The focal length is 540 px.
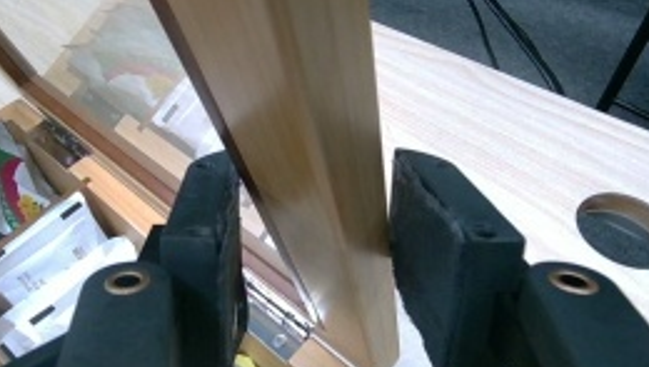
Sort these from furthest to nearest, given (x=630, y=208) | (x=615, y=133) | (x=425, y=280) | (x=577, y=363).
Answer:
(x=615, y=133) > (x=630, y=208) > (x=425, y=280) > (x=577, y=363)

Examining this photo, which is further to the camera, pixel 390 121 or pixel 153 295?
pixel 390 121

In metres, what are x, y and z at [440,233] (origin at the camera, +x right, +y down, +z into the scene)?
(0.016, 0.007, 0.081)

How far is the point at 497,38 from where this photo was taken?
4.799 ft

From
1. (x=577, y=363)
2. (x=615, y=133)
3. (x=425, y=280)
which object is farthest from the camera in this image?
(x=615, y=133)

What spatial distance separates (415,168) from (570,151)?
0.956 ft

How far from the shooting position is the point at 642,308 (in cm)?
28.3

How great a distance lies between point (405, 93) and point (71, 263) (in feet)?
0.82

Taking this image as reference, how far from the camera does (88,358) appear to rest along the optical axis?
0.05 meters

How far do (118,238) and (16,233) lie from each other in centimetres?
4.1

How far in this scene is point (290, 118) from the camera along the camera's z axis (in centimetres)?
6.8

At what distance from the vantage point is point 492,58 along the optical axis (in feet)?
4.61

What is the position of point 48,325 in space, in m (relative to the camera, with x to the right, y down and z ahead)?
(-0.106, 0.055, 0.200)

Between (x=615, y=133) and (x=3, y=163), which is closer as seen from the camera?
(x=3, y=163)

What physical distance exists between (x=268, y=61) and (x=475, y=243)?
0.118ft

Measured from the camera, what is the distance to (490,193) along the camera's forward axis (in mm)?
329

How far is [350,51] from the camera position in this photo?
0.07 metres

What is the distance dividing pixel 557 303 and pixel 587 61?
1500 mm

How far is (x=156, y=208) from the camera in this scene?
0.22m

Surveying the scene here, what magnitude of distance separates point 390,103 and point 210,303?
32.0 cm

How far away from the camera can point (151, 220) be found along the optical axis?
0.22 m

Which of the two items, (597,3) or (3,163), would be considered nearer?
(3,163)

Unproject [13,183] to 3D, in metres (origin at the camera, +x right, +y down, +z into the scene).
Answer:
(-0.147, 0.000, 0.243)
